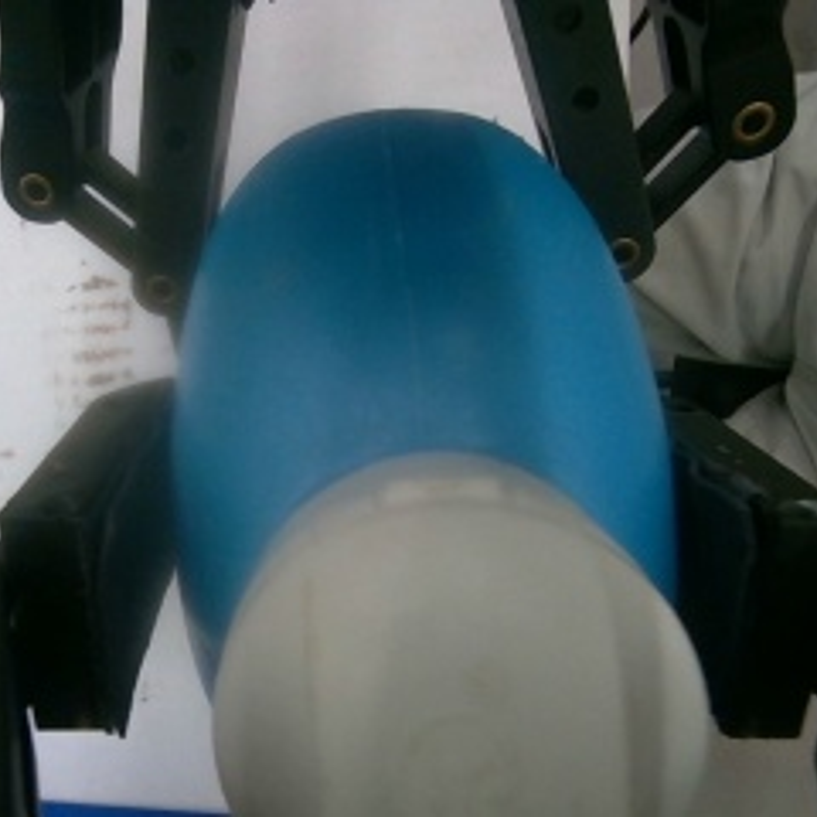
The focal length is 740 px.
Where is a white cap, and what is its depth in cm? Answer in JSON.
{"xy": [461, 679], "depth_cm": 5.8}
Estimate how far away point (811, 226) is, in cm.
41.5
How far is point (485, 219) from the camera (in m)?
0.083
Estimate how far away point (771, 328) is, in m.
0.468
